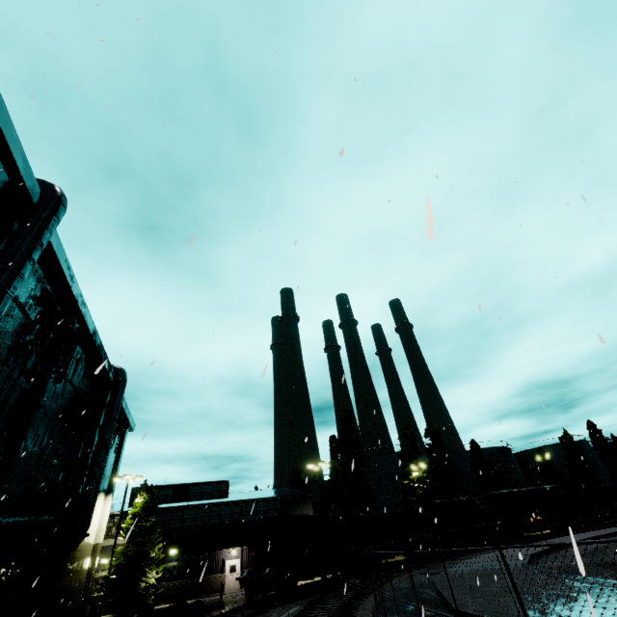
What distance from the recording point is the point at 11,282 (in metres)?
10.3

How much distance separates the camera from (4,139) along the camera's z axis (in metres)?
10.9

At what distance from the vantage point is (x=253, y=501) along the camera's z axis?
116ft

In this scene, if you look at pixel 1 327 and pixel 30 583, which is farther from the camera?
pixel 30 583

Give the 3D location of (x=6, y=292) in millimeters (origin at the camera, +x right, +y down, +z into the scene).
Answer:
(-9919, -522, 10125)

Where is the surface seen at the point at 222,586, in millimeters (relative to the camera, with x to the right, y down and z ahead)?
(-7451, 24018, 26641)

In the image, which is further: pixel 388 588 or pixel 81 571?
pixel 81 571

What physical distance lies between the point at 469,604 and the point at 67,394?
23.8 metres

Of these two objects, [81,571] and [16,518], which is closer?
[16,518]

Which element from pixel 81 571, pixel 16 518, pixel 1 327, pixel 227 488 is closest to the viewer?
pixel 1 327

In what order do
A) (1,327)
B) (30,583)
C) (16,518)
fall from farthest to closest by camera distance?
(30,583) → (16,518) → (1,327)

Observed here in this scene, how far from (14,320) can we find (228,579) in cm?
3363

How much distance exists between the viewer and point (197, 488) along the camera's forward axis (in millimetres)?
37344

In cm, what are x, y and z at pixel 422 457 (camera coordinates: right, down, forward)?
(1965, 2562, 5306)

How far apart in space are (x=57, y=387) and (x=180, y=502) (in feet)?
82.7

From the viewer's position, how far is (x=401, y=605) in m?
13.8

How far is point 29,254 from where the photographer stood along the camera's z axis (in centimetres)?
1121

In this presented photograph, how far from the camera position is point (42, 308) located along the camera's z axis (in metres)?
15.9

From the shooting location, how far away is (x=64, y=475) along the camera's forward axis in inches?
794

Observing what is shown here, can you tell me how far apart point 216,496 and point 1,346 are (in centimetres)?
3211

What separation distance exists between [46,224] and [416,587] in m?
26.3

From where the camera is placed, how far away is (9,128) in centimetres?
1099

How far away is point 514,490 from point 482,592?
3120cm
